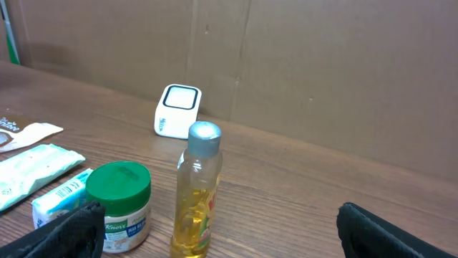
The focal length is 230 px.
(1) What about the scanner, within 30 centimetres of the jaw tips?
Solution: no
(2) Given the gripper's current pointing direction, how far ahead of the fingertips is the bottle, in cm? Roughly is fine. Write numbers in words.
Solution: eleven centimetres
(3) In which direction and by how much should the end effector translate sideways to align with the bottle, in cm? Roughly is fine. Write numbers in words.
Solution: left three centimetres
